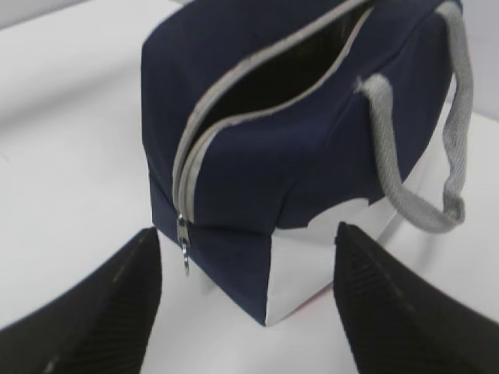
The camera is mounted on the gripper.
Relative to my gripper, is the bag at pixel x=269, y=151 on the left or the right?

right

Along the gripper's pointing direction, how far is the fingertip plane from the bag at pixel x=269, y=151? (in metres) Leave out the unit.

0.067

